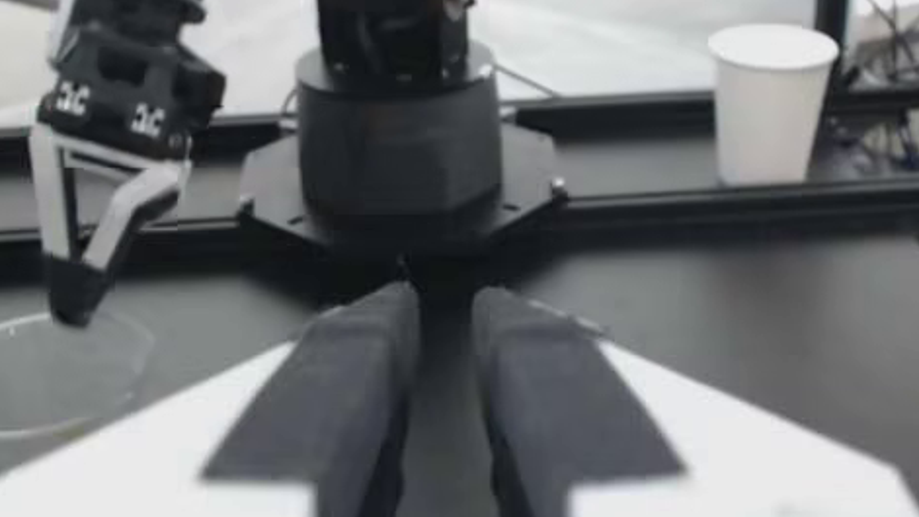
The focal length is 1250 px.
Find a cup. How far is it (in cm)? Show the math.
Position in the image: (771, 116)
Opposite edges: (716, 106), (821, 100)
Size in pixels = √((821 - 716)² + (106 - 100)²) = 105 px
Real size ≈ 6.2 cm
Depth = focal length · real size / size in pixels = 1250 · 6.2 / 105 = 73.8 cm
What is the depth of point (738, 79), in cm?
73.6
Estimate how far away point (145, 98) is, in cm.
51.5
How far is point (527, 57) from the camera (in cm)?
99.5
